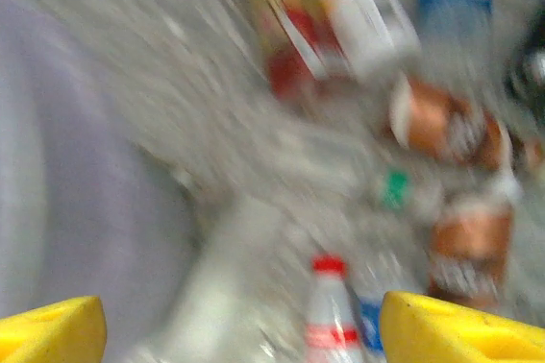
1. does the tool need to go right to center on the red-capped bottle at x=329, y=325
yes
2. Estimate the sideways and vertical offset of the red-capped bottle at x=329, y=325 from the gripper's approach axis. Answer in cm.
You'd move 8cm to the right and 19cm down.
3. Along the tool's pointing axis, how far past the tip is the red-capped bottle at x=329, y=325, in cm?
17cm in the pointing direction.
